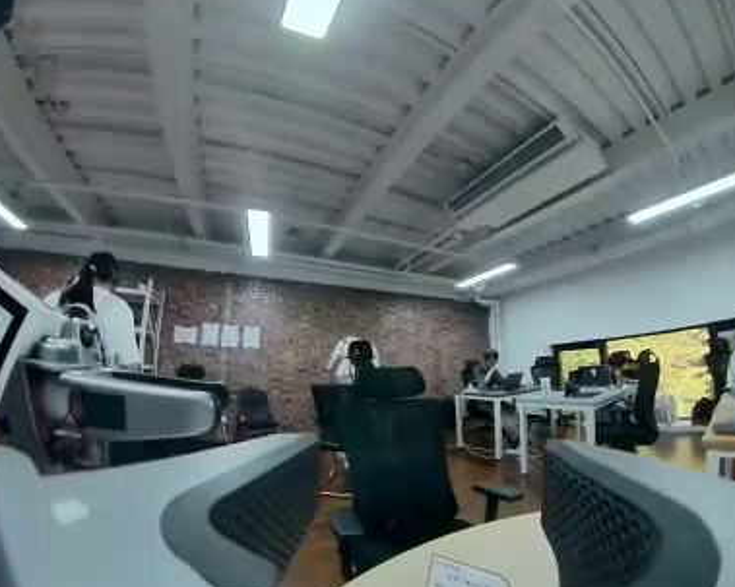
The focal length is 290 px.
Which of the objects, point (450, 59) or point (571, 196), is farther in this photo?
point (571, 196)

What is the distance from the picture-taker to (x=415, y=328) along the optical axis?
494.0 centimetres

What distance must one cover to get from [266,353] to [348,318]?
130.0 cm

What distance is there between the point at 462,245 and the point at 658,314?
283.8 centimetres

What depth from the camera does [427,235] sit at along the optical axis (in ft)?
13.089

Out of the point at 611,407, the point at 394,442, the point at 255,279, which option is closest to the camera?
the point at 394,442

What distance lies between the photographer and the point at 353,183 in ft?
9.607

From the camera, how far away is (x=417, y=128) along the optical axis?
1.802 metres

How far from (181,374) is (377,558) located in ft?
11.401

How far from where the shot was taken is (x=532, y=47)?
1283 mm

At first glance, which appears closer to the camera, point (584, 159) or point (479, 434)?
point (584, 159)

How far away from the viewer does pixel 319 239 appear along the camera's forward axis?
4.126 metres

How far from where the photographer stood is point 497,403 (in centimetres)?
277.7

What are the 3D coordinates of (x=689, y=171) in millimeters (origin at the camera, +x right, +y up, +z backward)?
(3236, 1335, -1778)

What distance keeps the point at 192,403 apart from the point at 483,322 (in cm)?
591.4

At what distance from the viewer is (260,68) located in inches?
65.24

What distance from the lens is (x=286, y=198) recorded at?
3279 millimetres

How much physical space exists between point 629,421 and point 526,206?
224.2 cm

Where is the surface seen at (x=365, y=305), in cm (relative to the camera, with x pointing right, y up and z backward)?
(-3.5, -18.6, -473.0)

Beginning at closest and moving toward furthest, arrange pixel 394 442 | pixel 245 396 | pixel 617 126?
pixel 394 442 → pixel 617 126 → pixel 245 396

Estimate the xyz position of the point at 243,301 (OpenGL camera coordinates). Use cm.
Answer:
(-174.1, -10.4, -408.4)

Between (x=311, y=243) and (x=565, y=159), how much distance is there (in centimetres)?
338.9

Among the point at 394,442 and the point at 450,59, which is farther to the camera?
the point at 450,59
